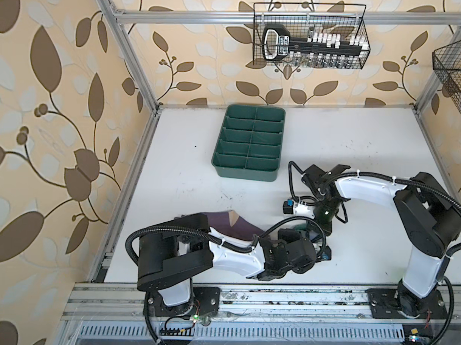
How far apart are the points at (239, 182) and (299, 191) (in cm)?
26.4
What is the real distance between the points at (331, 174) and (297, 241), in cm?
18.4
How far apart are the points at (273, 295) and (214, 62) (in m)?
0.826
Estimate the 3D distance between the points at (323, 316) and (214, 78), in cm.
90.2
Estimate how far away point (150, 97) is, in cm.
120.6
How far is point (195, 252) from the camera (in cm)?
48.4
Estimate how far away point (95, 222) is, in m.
0.877
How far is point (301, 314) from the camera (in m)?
0.743
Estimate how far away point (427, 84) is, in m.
1.164
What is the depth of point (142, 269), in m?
0.443
